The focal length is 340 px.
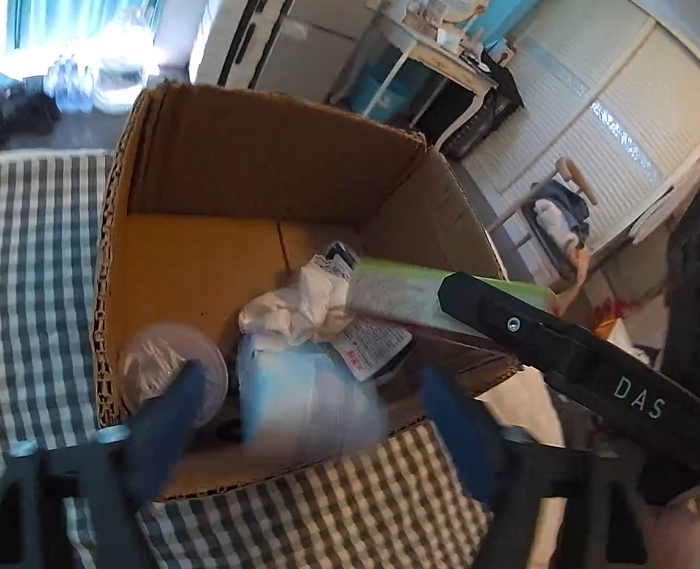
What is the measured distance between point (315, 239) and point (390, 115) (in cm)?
182.0

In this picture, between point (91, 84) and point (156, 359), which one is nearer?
point (156, 359)

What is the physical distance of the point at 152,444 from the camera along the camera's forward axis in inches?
2.60

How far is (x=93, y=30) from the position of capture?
94.6 centimetres

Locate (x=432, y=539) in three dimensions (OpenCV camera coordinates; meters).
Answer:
(0.091, 0.256, 0.263)

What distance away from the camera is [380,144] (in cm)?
28.6

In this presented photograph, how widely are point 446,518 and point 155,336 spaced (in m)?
0.33

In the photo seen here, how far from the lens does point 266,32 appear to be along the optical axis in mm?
1094

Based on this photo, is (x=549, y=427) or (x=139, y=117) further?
(x=549, y=427)

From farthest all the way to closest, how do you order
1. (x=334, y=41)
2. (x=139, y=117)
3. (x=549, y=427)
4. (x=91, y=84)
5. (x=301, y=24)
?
(x=334, y=41), (x=301, y=24), (x=91, y=84), (x=549, y=427), (x=139, y=117)

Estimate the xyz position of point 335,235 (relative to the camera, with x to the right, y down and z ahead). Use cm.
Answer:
(-1.6, -5.4, 37.2)

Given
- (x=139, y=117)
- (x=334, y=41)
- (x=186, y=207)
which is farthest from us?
(x=334, y=41)

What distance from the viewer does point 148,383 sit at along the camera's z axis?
0.515 feet

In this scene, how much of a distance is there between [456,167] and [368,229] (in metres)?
2.18

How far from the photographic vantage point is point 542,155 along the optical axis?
1.86m

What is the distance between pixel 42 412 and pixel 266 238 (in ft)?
0.86

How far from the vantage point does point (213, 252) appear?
0.29m

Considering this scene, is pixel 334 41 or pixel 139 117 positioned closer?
pixel 139 117

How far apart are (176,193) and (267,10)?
126.4 cm

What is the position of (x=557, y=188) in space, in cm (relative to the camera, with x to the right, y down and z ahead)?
(94.8, -42.1, 128.0)

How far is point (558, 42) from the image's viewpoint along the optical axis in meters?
1.51

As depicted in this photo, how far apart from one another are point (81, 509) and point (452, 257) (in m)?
0.36

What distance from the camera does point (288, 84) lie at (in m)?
1.38
